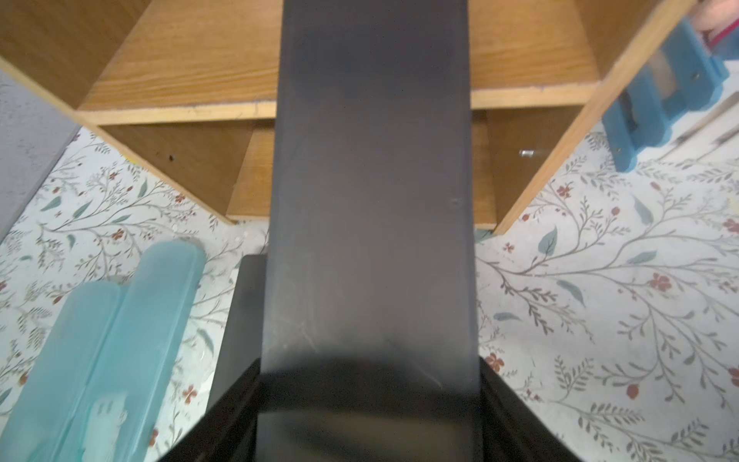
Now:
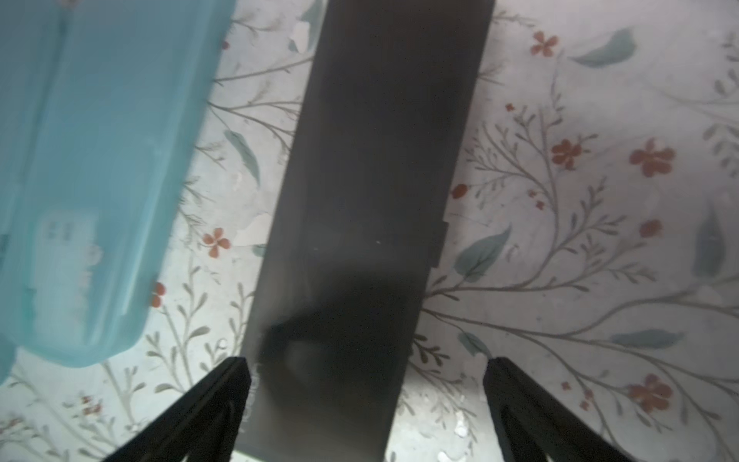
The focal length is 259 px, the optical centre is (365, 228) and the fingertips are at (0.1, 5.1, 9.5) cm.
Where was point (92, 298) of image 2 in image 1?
[118, 445]
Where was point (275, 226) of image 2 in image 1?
[216, 377]
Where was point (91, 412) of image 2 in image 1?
out of view
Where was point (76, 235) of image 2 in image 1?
[114, 408]
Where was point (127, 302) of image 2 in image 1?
[136, 443]
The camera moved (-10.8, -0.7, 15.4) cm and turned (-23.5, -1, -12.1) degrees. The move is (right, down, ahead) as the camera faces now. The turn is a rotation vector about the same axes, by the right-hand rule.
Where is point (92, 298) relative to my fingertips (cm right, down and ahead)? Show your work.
In image 1: (118, 445)
Lens distortion: small, but non-square pixels can throw off triangulation
Estimated depth ~ 12.5 cm
Right of the camera ~ -13.2 cm
Down from the camera ~ 3.2 cm
Offset = (right, down, depth) - fingertips = (-13.2, 3.2, 12.5) - (0.1, 5.1, 9.5) = (-13.3, -1.9, 3.0) cm
Is that point where the fingertips would close? no
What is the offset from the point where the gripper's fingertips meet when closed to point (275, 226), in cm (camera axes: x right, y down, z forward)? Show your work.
In image 1: (216, 377)
Lens distortion: small
Corrected for the turn = (216, 377) rotated by (23.5, 1, 12.1) degrees = (223, 228)
Shift in x = 223 - 275 = -52 px
Pixels from centre = 223 - 365 = -142 px
Depth = (focal length * move right - pixels from centre * move ahead) / shift = (259 * (-10.8) - (-142) * 15.4) / (-52) = (-2797.2 - (-2186.8)) / (-52) = -610.4 / (-52) = 11.7 cm
Right of the camera = (x - centre x) * depth / focal length = (275 - 365) * 11.7 / 259 = -4.1 cm
Down from the camera = (y - centre y) * depth / focal length = (226 - 228) * 11.7 / 259 = -0.1 cm
Offset = (right, down, depth) - fingertips = (-4.1, -0.1, 11.7) - (0.1, 5.1, 9.5) = (-4.2, -5.2, 2.2) cm
Is that point where the fingertips would close? no
